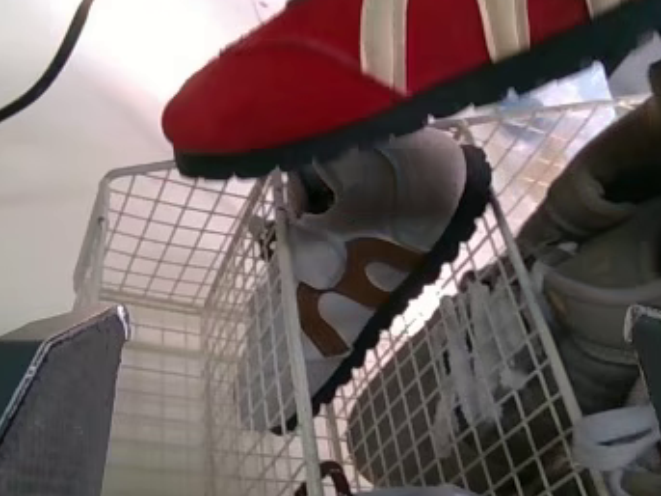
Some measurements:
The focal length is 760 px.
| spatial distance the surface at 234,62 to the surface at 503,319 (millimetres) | 139 |
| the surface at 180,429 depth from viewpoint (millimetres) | 367 |
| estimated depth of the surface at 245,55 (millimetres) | 190 |
